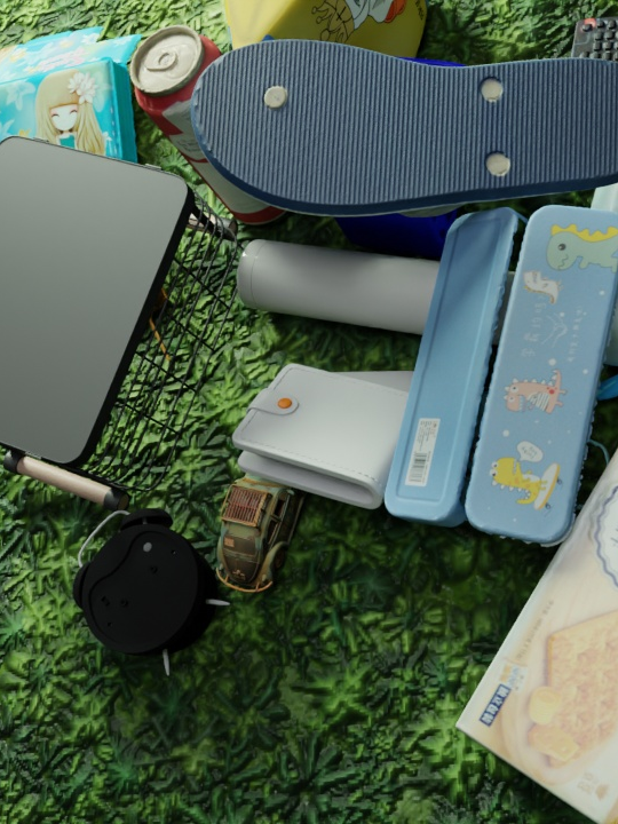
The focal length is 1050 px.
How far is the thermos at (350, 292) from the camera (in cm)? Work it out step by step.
Opposite edges: (237, 271), (431, 299)
True size parallel to the image plane ≈ 14.0 cm
Size in pixels = sqrt((431 - 237)^2 + (299 - 271)^2) = 196 px
Distance from the camera = focal length * true size / size in pixels = 1050 * 14.0 / 196 = 75.0 cm
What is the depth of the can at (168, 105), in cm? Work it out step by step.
Opposite edges: (165, 27), (245, 223)
True size parallel to the image plane ≈ 15.6 cm
Size in pixels = sqrt((245 - 165)^2 + (223 - 27)^2) = 212 px
Distance from the camera = focal length * true size / size in pixels = 1050 * 15.6 / 212 = 77.3 cm
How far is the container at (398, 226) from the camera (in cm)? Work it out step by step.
Opposite edges: (461, 64), (374, 252)
True size parallel to the image plane ≈ 15.0 cm
Size in pixels = sqrt((461 - 374)^2 + (252 - 64)^2) = 207 px
Distance from the camera = focal length * true size / size in pixels = 1050 * 15.0 / 207 = 76.1 cm
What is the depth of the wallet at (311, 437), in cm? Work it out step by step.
Opposite edges: (250, 403), (398, 441)
True size parallel to the image plane ≈ 10.5 cm
Size in pixels = sqrt((398 - 250)^2 + (441 - 403)^2) = 153 px
Distance from the camera = focal length * true size / size in pixels = 1050 * 10.5 / 153 = 72.1 cm
